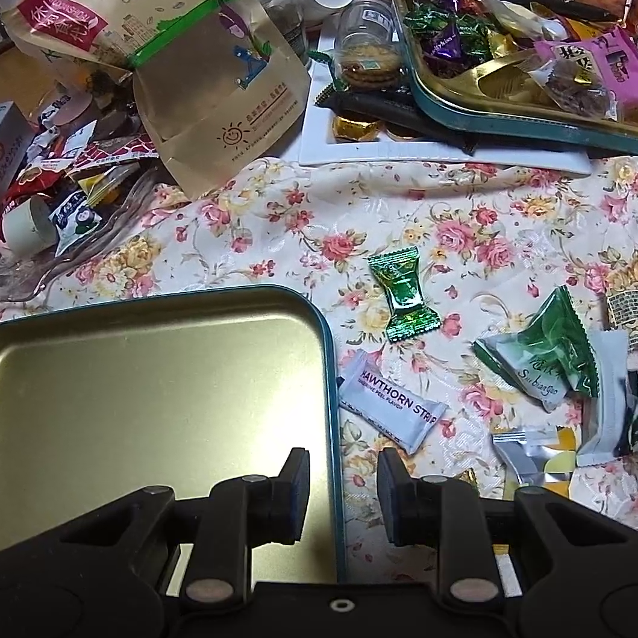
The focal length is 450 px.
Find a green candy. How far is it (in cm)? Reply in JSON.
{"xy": [403, 296], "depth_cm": 27.4}
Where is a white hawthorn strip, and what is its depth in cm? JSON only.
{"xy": [394, 410], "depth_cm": 25.1}
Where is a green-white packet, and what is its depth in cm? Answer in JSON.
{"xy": [544, 353], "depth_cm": 23.9}
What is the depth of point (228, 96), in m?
0.289
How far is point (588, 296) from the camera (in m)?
0.276
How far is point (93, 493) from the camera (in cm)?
26.3
